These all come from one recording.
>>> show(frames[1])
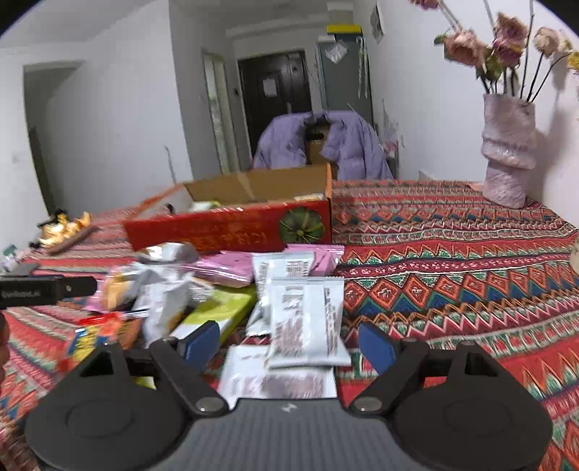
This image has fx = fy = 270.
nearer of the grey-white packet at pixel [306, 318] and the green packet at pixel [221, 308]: The grey-white packet
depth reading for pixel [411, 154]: 146.5 cm
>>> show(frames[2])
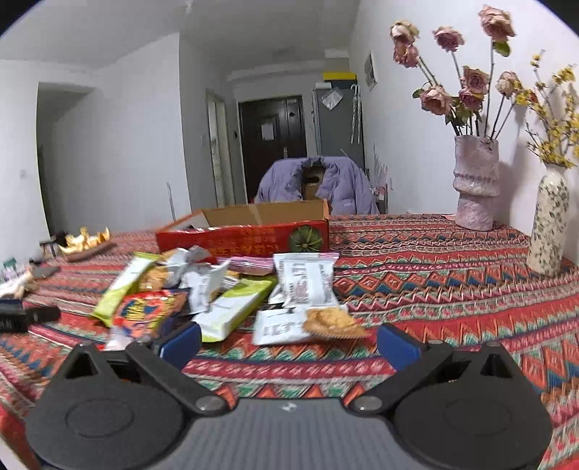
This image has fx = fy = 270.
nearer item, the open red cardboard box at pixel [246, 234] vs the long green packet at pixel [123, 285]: The long green packet
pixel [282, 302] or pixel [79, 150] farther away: Pixel [79, 150]
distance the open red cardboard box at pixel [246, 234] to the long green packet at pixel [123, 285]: 21.6 cm
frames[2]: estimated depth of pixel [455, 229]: 56.5 cm
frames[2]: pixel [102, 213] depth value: 293.3 cm
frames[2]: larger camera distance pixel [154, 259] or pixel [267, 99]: Pixel [267, 99]
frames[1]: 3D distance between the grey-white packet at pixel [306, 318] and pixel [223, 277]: 9.6 cm
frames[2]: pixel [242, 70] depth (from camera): 377.2 cm
